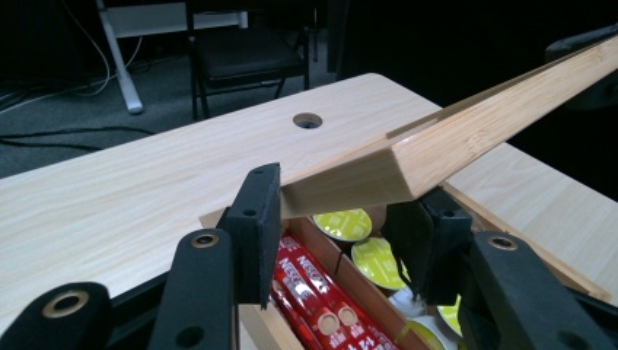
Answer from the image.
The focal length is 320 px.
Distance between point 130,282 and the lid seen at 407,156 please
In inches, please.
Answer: It comes to 12.4 inches.
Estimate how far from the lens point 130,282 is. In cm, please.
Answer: The camera is 29.6 centimeters from point 130,282.
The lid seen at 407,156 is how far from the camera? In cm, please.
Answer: Depth: 6.7 centimeters.
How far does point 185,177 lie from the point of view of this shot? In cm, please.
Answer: About 40.7 centimeters from the camera.
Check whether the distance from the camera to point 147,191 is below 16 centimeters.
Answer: no
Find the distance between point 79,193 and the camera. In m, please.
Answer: 0.372 meters.
